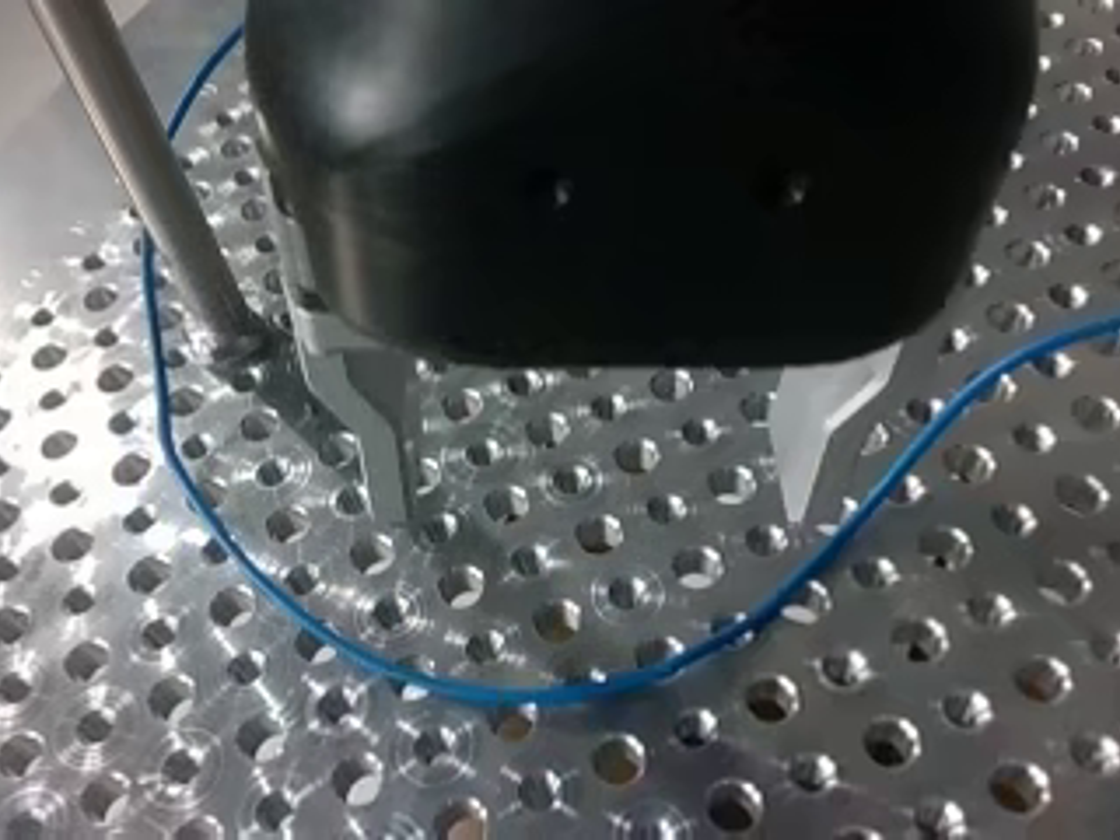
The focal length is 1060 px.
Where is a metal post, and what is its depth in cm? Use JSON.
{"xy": [208, 274], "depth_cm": 22.7}
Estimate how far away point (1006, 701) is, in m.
0.178
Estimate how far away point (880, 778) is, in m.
0.173
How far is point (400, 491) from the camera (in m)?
0.168
